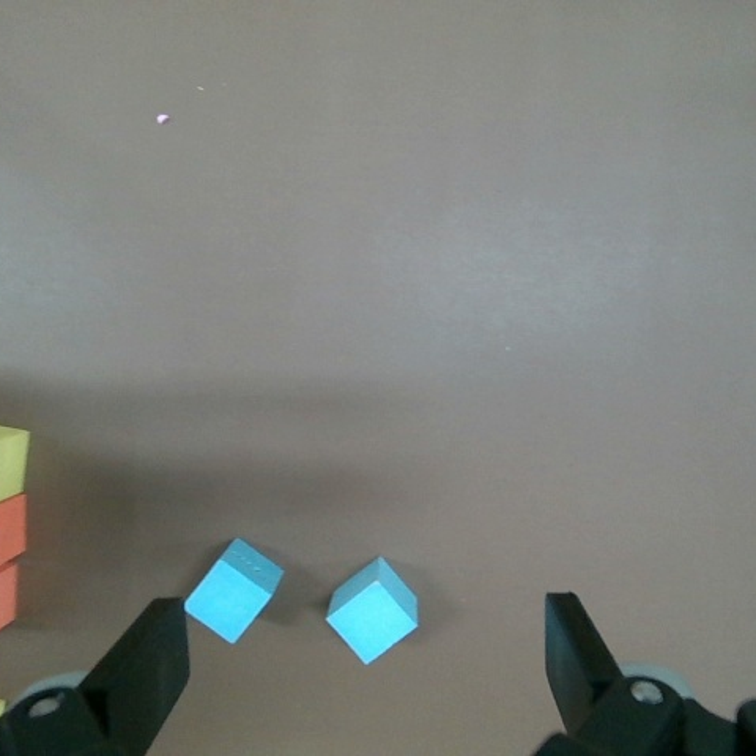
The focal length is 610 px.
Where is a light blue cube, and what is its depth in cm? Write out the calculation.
Location: (375, 610)
Opposite edges: (342, 638), (405, 584)
Size in pixels = √((405 - 342)² + (638 - 584)²) = 83 px
True size ≈ 7.8 cm
Distance from the camera = focal length × true size / size in pixels = 610 × 7.8 / 83 = 57.3 cm
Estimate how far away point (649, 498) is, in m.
0.606
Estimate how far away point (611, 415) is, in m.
0.599
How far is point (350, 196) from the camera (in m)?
0.579
